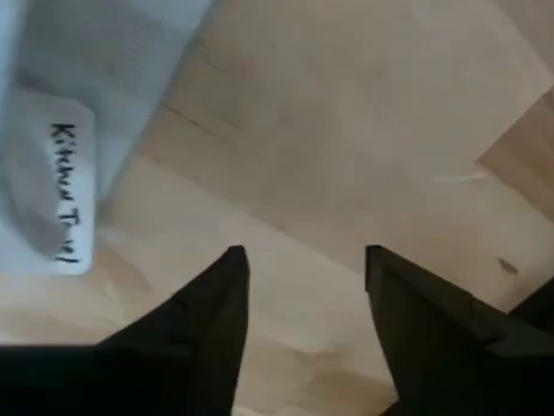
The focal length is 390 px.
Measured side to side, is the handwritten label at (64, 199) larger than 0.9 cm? yes
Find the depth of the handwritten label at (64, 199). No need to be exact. roughly 4 in
